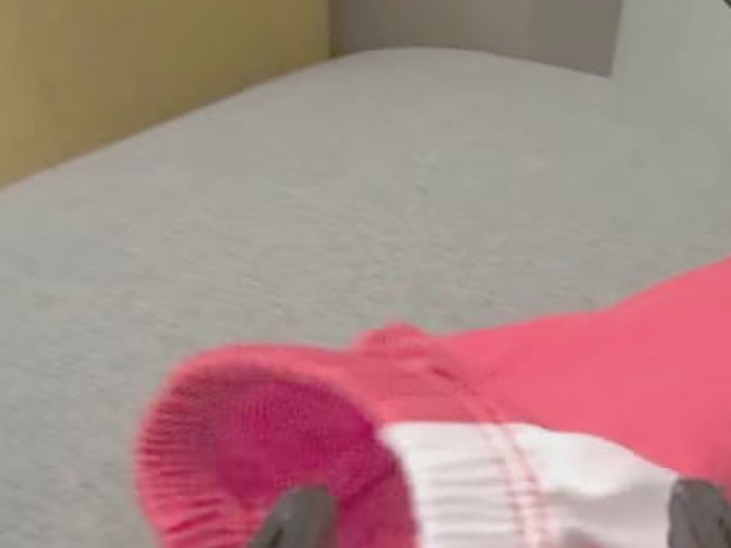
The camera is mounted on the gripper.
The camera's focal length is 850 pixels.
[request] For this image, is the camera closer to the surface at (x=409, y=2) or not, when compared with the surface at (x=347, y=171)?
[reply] No
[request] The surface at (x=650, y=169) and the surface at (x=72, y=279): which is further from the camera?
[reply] The surface at (x=650, y=169)
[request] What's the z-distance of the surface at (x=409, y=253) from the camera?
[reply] Approximately 0.351 m
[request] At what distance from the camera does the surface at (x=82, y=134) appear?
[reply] Approximately 0.600 m
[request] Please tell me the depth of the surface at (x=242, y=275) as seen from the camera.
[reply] Approximately 0.330 m
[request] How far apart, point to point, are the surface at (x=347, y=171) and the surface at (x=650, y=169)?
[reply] Approximately 0.161 m
